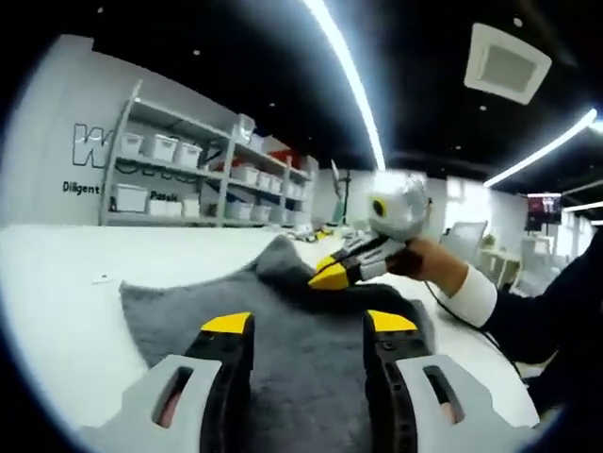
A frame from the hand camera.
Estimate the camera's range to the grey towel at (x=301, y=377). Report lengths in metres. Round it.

0.13 m

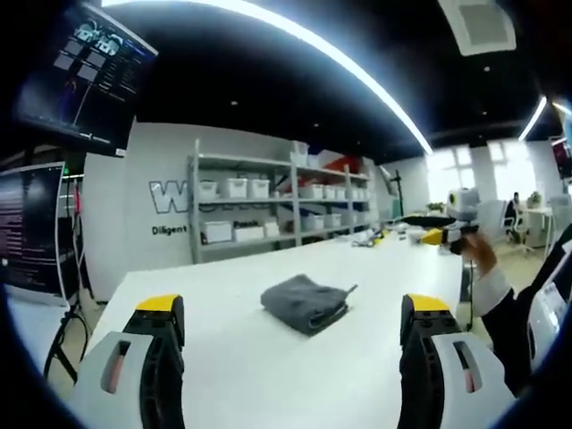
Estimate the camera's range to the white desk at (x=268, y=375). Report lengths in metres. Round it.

0.23 m

